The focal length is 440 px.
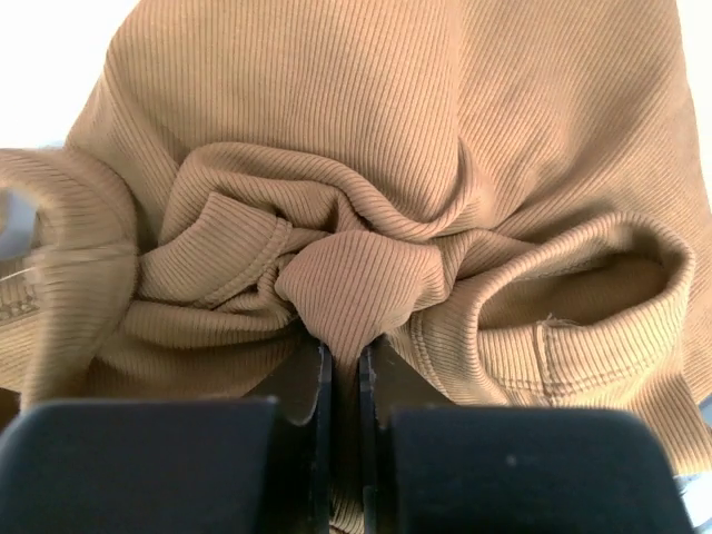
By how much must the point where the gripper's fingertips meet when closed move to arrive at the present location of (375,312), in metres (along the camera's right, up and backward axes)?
(0.006, 0.009, 0.042)

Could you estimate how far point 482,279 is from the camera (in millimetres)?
126

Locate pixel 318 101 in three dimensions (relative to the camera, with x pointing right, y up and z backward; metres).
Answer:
(-0.011, 0.046, -0.118)

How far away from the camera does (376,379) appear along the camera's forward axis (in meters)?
0.091

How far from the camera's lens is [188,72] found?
11.6 cm

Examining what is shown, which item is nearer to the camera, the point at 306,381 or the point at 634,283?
the point at 306,381

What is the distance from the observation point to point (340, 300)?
0.108 m

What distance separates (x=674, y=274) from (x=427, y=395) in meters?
0.095

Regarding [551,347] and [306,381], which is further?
[551,347]

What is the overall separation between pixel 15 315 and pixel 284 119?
93 mm

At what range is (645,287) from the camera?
129 millimetres

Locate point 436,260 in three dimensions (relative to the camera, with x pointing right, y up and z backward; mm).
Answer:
(22, 3, -122)

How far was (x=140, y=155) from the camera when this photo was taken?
0.402 ft

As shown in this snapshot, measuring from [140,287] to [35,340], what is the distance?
0.101ft

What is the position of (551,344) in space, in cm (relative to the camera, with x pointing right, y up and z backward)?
(5.6, -2.1, -12.4)

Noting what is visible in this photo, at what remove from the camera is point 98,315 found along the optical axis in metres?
0.122

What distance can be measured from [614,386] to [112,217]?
6.00 inches

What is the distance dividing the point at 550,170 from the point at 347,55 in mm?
70

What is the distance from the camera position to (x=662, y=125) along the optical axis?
130mm

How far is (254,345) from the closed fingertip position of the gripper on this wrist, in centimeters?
3.6

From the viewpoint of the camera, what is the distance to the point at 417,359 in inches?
5.14

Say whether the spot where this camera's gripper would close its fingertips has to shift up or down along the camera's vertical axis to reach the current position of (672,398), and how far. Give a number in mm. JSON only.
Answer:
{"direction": "down", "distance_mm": 21}

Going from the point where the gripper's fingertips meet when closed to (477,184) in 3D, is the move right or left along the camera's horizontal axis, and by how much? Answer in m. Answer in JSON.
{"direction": "right", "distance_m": 0.036}

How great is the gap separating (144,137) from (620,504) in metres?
0.132
